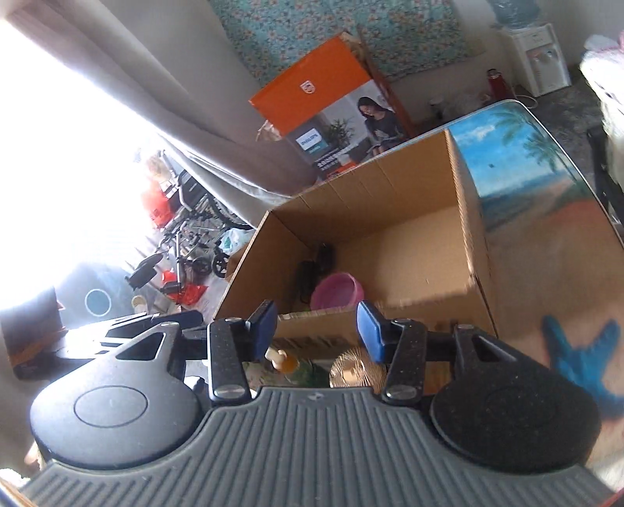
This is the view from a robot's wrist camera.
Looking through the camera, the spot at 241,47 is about 1581 mm away.
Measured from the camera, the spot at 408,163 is 365 mm away.
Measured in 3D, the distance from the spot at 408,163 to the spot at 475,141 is 202 mm.
